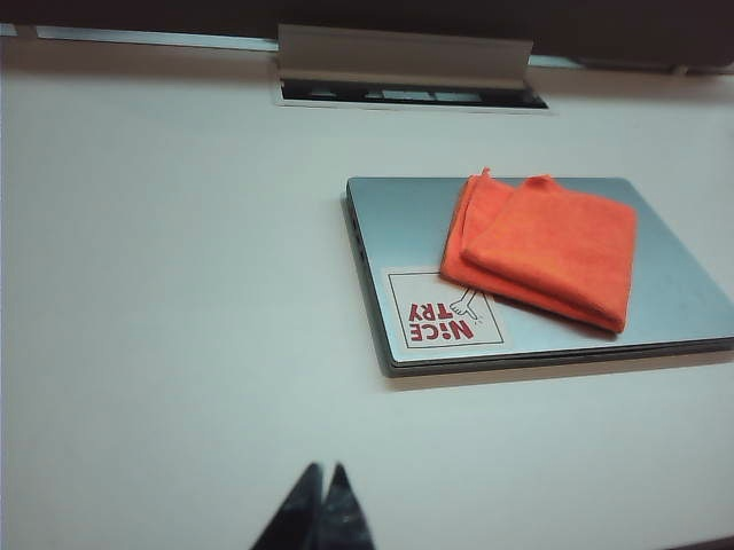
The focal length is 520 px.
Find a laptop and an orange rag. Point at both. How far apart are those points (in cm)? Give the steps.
Laptop: at (437, 325), depth ≈ 39.7 cm
Orange rag: at (544, 245), depth ≈ 45.9 cm
Offset in the image plane ≈ 12.0 cm
Depth offset = 45.9 - 39.7 = 6.2 cm
Straight-line distance = √(offset in the image plane² + depth offset²) = √(12.0² + 6.2²) = 13.5 cm
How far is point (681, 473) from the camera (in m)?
0.36
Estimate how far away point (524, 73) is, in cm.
79.4
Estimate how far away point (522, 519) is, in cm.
32.2
